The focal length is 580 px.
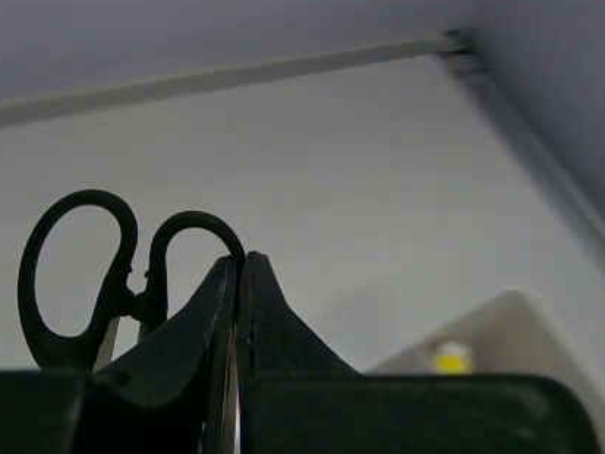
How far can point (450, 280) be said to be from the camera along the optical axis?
42.7 centimetres

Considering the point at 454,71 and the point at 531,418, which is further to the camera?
the point at 454,71

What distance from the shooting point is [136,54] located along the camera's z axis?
49.5 cm

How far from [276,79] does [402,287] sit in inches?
9.39

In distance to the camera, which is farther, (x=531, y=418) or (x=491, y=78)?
(x=491, y=78)

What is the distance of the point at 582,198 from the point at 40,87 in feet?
1.574

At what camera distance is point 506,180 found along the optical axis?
493 mm

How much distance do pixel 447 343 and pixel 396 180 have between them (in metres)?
0.219

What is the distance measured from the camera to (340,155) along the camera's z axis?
0.485 metres

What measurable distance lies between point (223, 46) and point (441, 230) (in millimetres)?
256

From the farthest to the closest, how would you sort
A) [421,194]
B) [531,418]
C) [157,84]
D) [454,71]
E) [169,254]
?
[454,71] → [157,84] → [421,194] → [169,254] → [531,418]

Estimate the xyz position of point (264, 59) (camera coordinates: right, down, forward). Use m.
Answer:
(-0.037, -0.163, 0.554)

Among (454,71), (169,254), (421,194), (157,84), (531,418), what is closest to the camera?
(531,418)

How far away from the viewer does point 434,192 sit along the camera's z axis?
1.560 feet

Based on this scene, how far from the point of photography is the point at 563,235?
0.467 metres

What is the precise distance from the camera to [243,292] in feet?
0.386

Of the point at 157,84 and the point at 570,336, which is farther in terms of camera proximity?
the point at 157,84

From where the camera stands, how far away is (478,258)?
44.3 centimetres

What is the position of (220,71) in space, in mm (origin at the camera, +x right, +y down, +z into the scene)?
(-78, -149, 541)

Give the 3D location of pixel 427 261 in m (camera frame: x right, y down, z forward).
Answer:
(0.091, 0.025, 0.434)

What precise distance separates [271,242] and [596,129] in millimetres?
301

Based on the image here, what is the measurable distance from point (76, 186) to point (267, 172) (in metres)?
0.148

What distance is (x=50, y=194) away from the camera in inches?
16.58
